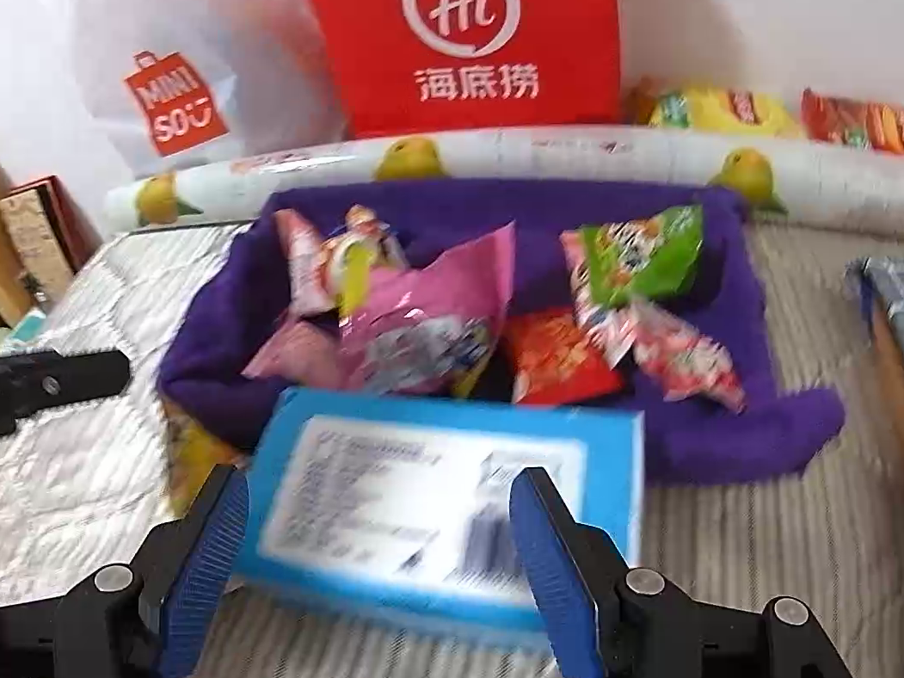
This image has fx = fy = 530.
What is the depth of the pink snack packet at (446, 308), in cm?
26.9
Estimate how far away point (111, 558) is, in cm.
25.9
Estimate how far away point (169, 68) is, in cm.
38.0
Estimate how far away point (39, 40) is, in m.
0.522
